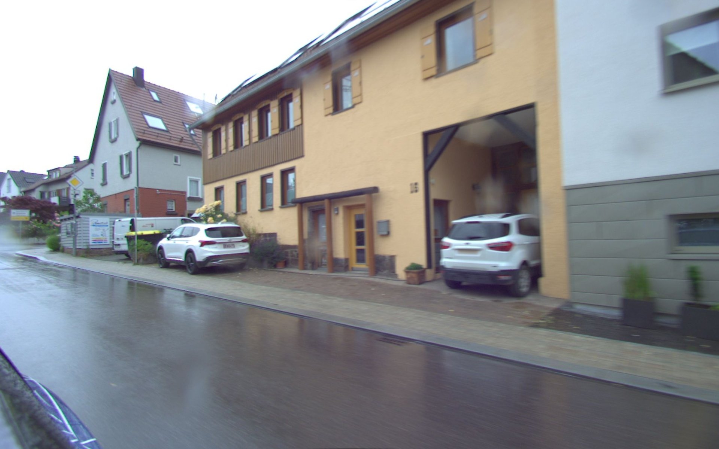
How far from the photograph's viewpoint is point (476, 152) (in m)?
11.6

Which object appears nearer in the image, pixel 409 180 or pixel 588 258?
pixel 588 258

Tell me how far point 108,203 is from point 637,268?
30.7 m

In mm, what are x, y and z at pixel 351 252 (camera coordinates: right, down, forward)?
(-66, 886, 11626)

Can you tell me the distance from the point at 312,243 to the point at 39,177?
70.7m

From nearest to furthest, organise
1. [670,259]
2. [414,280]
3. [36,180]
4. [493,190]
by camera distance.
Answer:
1. [670,259]
2. [414,280]
3. [493,190]
4. [36,180]

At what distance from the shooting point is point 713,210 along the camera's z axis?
17.7 feet

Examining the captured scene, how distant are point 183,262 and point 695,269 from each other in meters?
12.9

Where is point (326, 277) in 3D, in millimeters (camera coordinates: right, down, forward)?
(-787, 1540, 10814)

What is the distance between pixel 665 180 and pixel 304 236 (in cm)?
965

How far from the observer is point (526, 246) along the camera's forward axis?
24.9 ft

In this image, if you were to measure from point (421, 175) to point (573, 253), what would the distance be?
3.91 meters

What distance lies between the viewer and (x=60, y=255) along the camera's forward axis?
21961mm

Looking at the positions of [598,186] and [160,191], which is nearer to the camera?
[598,186]

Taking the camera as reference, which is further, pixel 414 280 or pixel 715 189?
pixel 414 280

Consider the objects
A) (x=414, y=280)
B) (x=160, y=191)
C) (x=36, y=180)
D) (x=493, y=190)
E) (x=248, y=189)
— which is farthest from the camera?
(x=36, y=180)

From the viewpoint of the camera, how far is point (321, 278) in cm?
1075

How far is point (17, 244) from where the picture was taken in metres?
35.8

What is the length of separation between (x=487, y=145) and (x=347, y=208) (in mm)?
4930

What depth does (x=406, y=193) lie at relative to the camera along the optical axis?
992cm

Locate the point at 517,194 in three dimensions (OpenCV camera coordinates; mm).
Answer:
(5794, -999, 13235)

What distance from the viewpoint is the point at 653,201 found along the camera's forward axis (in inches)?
228

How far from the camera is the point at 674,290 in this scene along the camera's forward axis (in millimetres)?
5610
